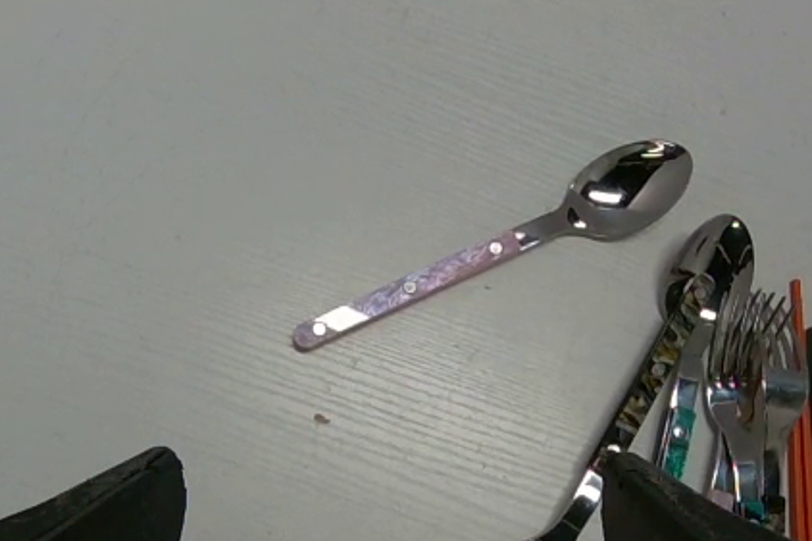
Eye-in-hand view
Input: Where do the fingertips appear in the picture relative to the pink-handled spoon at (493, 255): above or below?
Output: In the picture, the fingertips are below the pink-handled spoon at (493, 255).
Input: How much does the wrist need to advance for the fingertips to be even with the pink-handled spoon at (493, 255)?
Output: Roughly 0.194 m ahead of the tips.
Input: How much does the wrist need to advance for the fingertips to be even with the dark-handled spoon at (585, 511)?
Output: Roughly 0.092 m ahead of the tips.
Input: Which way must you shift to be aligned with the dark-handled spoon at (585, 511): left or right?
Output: The dark-handled spoon at (585, 511)? right.
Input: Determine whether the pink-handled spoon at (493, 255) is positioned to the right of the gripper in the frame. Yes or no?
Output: yes
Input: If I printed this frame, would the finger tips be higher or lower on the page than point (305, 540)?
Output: The finger tips are higher in the frame.
